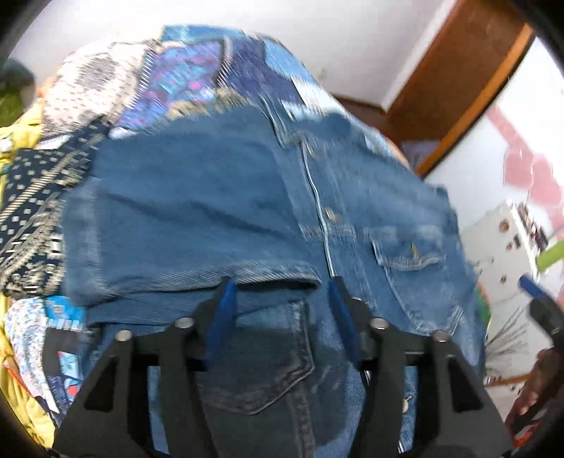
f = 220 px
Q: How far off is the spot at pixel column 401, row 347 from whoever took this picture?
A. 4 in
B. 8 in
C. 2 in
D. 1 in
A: C.
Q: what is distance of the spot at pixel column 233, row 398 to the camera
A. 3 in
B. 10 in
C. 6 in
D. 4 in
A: D.
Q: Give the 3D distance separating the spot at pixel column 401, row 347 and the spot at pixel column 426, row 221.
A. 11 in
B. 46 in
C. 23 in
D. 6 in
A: A.
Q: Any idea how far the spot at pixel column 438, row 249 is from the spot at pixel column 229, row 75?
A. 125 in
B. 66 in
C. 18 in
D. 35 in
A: C.
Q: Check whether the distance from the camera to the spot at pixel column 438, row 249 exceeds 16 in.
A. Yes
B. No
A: B.
